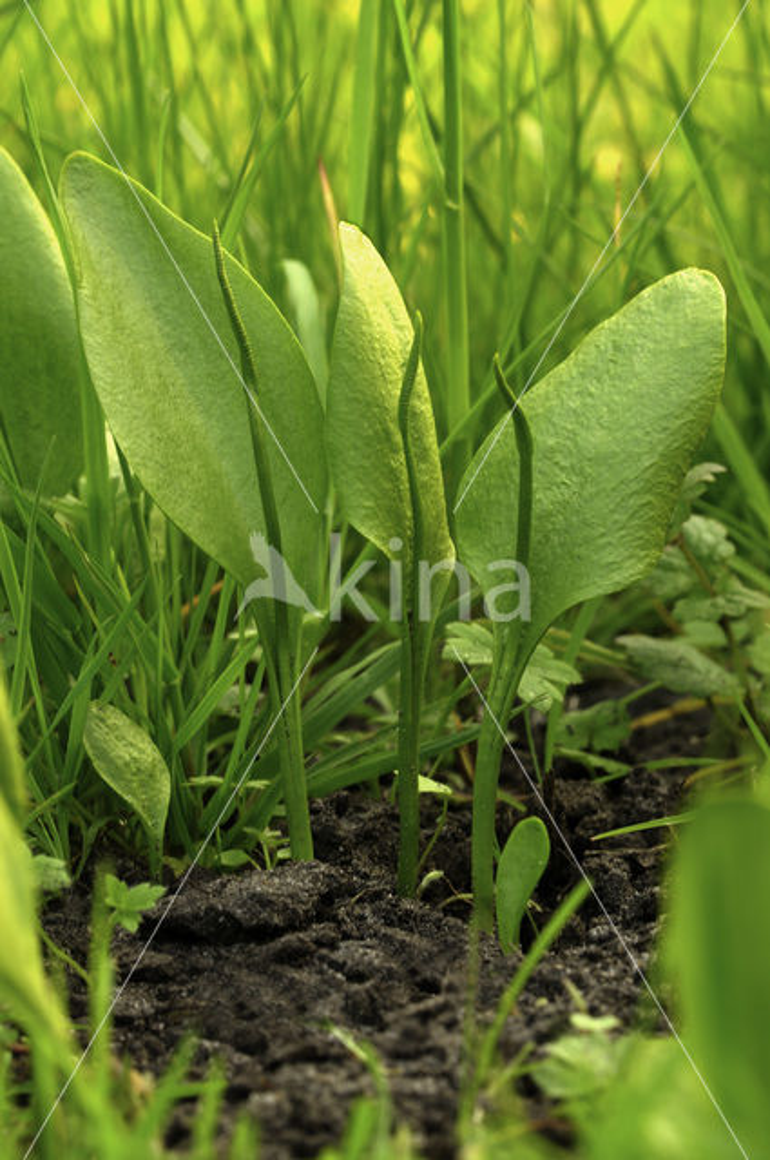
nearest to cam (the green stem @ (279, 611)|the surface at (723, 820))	surface at (723, 820)
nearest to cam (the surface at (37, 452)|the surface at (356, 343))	surface at (356, 343)
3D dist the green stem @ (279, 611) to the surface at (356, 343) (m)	0.044
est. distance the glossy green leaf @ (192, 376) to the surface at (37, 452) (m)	0.048
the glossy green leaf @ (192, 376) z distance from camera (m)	0.299
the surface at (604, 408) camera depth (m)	0.294
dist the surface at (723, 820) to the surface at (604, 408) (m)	0.099
